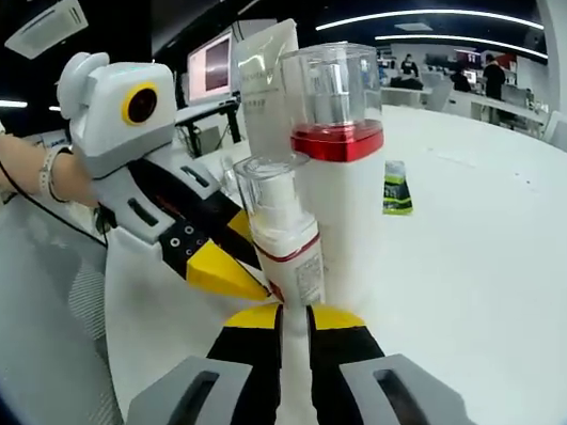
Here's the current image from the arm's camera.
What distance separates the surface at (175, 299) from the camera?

about 18.9 cm

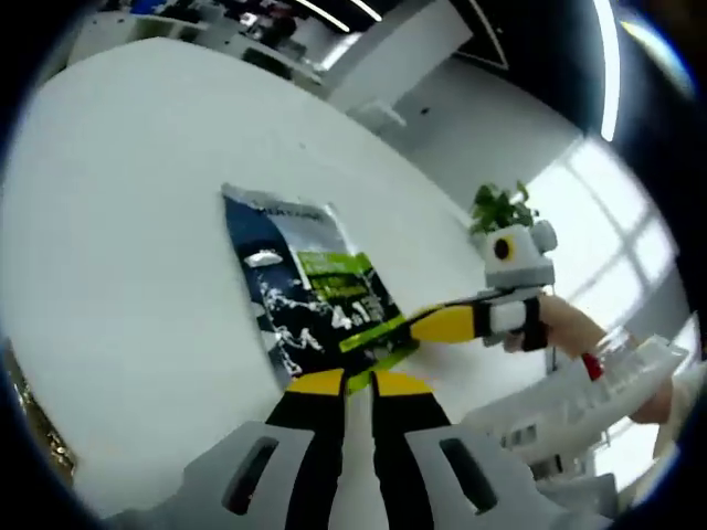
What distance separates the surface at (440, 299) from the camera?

about 28.5 cm

